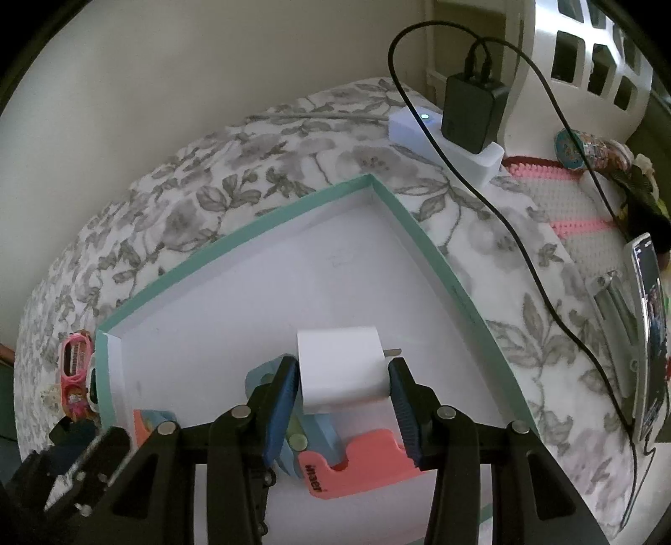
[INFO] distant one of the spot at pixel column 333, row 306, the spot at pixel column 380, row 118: The spot at pixel column 380, row 118
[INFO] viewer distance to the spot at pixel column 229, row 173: 257mm
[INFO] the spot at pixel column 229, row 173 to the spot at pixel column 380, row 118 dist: 191mm
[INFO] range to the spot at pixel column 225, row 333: 175mm
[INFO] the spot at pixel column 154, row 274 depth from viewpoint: 216mm
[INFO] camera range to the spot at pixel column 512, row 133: 194mm
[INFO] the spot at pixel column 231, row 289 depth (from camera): 189mm
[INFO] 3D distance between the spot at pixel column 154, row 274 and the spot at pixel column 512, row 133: 412mm
